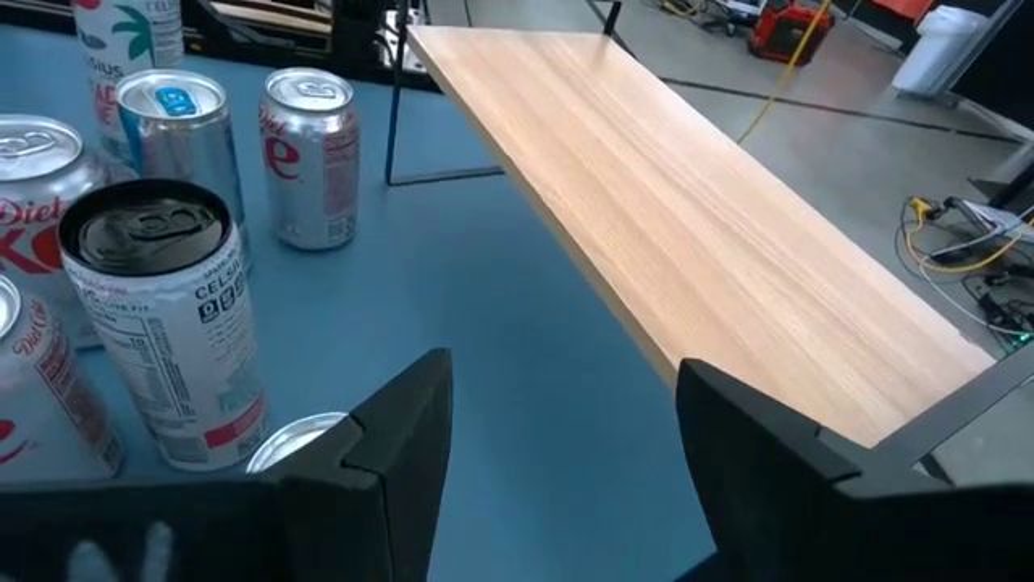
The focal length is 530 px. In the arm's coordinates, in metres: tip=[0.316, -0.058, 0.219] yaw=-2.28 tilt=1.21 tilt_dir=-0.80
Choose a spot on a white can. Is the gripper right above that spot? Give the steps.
White can: pixel (58, 438)
Where the gripper would land: below the image
Offset right in the image ≈ -0.177 m
Offset up in the image ≈ 0.053 m
Image right, in the arm's axes = (cos(yaw), sin(yaw)) = (cos(-2.28), sin(-2.28)) = (-0.651, -0.759)
Image up, in the arm's axes = (-sin(yaw), cos(yaw)) = (0.759, -0.651)
Move = offset right · image right + offset up · image up = -0.177 · (-0.651, -0.759) + 0.053 · (0.759, -0.651) = (0.155, 0.100) m
Target = tip + move = (0.316, -0.058) + (0.155, 0.100) = (0.471, 0.042) m
Distance to move = √(0.155² + 0.100²) = 0.184 m
Lined up (within 0.02 m)? 0.184 ≥ 0.02, so no
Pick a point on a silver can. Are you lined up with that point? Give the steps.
Silver can: pixel (307, 112)
Where the gripper would land: below the image
Offset right in the image ≈ -0.135 m
Offset up in the image ≈ 0.262 m
Image right, in the arm's axes = (cos(yaw), sin(yaw)) = (cos(-2.28), sin(-2.28)) = (-0.651, -0.759)
Image up, in the arm's axes = (-sin(yaw), cos(yaw)) = (0.759, -0.651)
Move = offset right · image right + offset up · image up = -0.135 · (-0.651, -0.759) + 0.262 · (0.759, -0.651) = (0.287, -0.068) m
Target = tip + move = (0.316, -0.058) + (0.287, -0.068) = (0.603, -0.126) m
Distance to move = √(0.287² + (-0.068)²) = 0.295 m
Lined up (within 0.02 m)? 0.295 ≥ 0.02, so no
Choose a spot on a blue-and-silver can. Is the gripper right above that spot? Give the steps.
Blue-and-silver can: pixel (173, 112)
Where the gripper would land: below the image
Offset right in the image ≈ -0.188 m
Offset up in the image ≈ 0.205 m
Image right, in the arm's axes = (cos(yaw), sin(yaw)) = (cos(-2.28), sin(-2.28)) = (-0.651, -0.759)
Image up, in the arm's axes = (-sin(yaw), cos(yaw)) = (0.759, -0.651)
Move = offset right · image right + offset up · image up = -0.188 · (-0.651, -0.759) + 0.205 · (0.759, -0.651) = (0.278, 0.009) m
Target = tip + move = (0.316, -0.058) + (0.278, 0.009) = (0.594, -0.049) m
Distance to move = √(0.278² + 0.009²) = 0.278 m
Lined up (within 0.02 m)? 0.278 ≥ 0.02, so no
